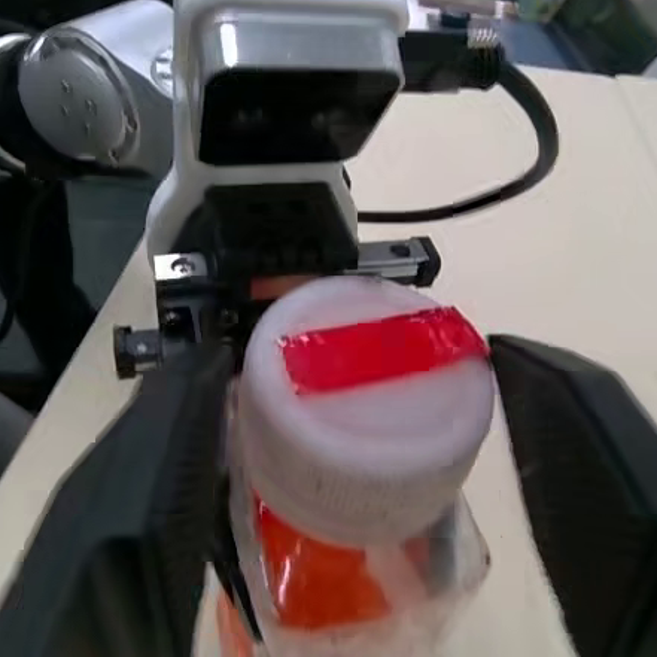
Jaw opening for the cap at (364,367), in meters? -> roughly 0.040 m
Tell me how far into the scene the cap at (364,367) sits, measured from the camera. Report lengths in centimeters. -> roughly 9.7 cm
